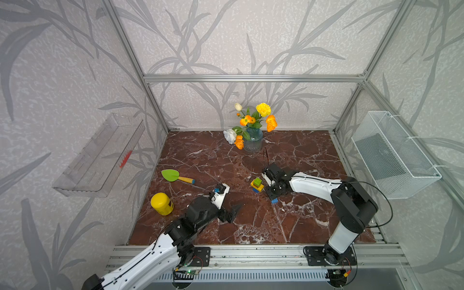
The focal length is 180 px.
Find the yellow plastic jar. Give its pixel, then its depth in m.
(160, 202), 0.799 m
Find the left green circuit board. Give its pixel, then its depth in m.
(188, 271), 0.718 m
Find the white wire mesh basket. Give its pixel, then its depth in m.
(404, 175), 0.611 m
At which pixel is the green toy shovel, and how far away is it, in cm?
(170, 175), 100.4 cm
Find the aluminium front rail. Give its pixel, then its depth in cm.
(377, 257), 76.7 cm
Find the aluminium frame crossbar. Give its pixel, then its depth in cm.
(145, 79), 95.0 cm
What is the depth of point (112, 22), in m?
0.743
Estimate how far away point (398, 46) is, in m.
0.779
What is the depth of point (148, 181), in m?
1.039
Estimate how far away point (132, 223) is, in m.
0.889
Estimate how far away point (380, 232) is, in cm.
84.3
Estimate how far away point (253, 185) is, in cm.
90.5
